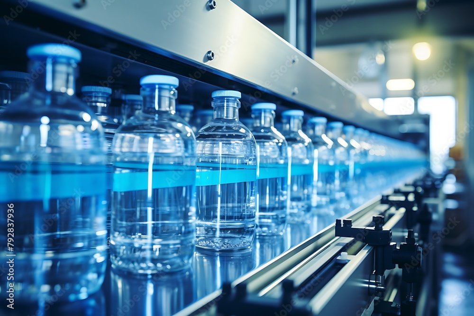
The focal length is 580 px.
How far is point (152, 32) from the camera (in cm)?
47.0
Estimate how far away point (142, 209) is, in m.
0.546
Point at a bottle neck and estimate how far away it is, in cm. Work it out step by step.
Location: (53, 76)
Edge pixels: (30, 74), (75, 78)
Apparent span = √((75 − 30)² + (78 − 74)²) = 45 px
Real span ≈ 3.5 cm
Depth = focal length × real span / apparent span = 580 × 3.5 / 45 = 45.1 cm
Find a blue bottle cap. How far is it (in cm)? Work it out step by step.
Location: (53, 52)
Edge pixels: (26, 50), (80, 54)
Apparent span = √((80 − 26)² + (54 − 50)²) = 54 px
Real span ≈ 4.0 cm
Depth = focal length × real span / apparent span = 580 × 4.0 / 54 = 43.0 cm
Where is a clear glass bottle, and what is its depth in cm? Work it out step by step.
Location: (154, 184)
Edge pixels: (150, 272), (158, 75)
Apparent span = √((158 − 150)² + (272 − 75)²) = 197 px
Real span ≈ 18.1 cm
Depth = focal length × real span / apparent span = 580 × 18.1 / 197 = 53.3 cm
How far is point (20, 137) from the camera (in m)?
0.444
